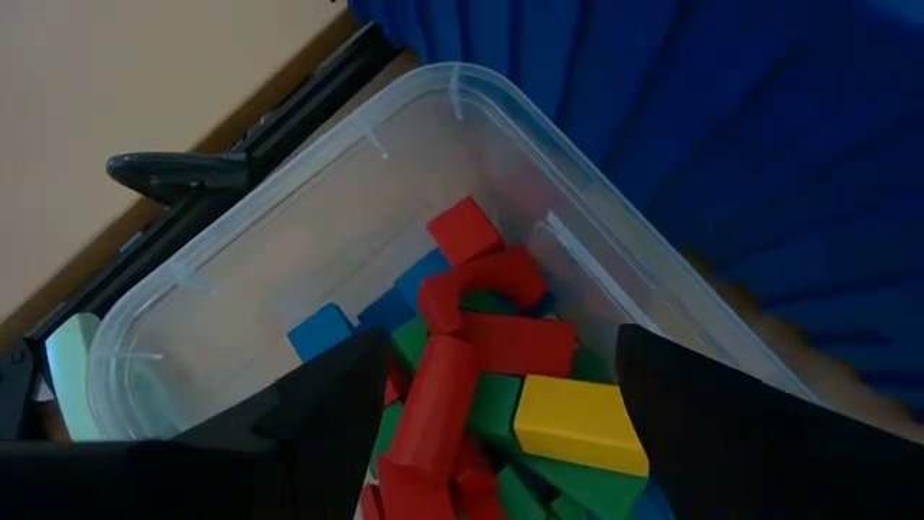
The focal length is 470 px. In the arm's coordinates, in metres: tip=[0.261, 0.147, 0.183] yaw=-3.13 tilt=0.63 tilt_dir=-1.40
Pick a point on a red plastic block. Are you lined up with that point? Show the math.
Red plastic block: pixel (464, 231)
Spot straight below the gripper: (517, 371)
Error right in the image ≈ -0.026 m
Error up in the image ≈ 0.071 m
Image right, in the arm's axes = (cos(yaw), sin(yaw)) = (cos(-3.13), sin(-3.13)) = (-1.000, -0.012)
Image up, in the arm's axes = (-sin(yaw), cos(yaw)) = (0.012, -1.000)
Move = error right × image right + error up × image up = -0.026 × (-1.000, -0.012) + 0.071 × (0.012, -1.000) = (0.027, -0.071) m
Goal = tip + move = (0.261, 0.147) + (0.027, -0.071) = (0.288, 0.076) m
Length of the move = √(0.027² + (-0.071)²) = 0.076 m
Lined up (within 0.02 m)? 0.076 ≥ 0.02, so no
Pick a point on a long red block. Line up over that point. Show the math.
Long red block: pixel (430, 425)
Spot straight below the gripper: (517, 371)
Error right in the image ≈ -0.038 m
Error up in the image ≈ -0.024 m
Image right, in the arm's axes = (cos(yaw), sin(yaw)) = (cos(-3.13), sin(-3.13)) = (-1.000, -0.012)
Image up, in the arm's axes = (-sin(yaw), cos(yaw)) = (0.012, -1.000)
Move = error right × image right + error up × image up = -0.038 × (-1.000, -0.012) + (-0.024) × (0.012, -1.000) = (0.038, 0.024) m
Goal = tip + move = (0.261, 0.147) + (0.038, 0.024) = (0.299, 0.171) m
Length of the move = √(0.038² + 0.024²) = 0.045 m
Lined up already (within 0.02 m)? 0.045 ≥ 0.02, so no
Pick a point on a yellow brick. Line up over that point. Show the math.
Yellow brick: pixel (572, 425)
Spot straight below the gripper: (517, 371)
Error right in the image ≈ 0.024 m
Error up in the image ≈ -0.024 m
Image right, in the arm's axes = (cos(yaw), sin(yaw)) = (cos(-3.13), sin(-3.13)) = (-1.000, -0.012)
Image up, in the arm's axes = (-sin(yaw), cos(yaw)) = (0.012, -1.000)
Move = error right × image right + error up × image up = 0.024 × (-1.000, -0.012) + (-0.024) × (0.012, -1.000) = (-0.024, 0.024) m
Goal = tip + move = (0.261, 0.147) + (-0.024, 0.024) = (0.237, 0.171) m
Length of the move = √((-0.024)² + 0.024²) = 0.034 m
Lined up already (within 0.02 m)? 0.034 ≥ 0.02, so no
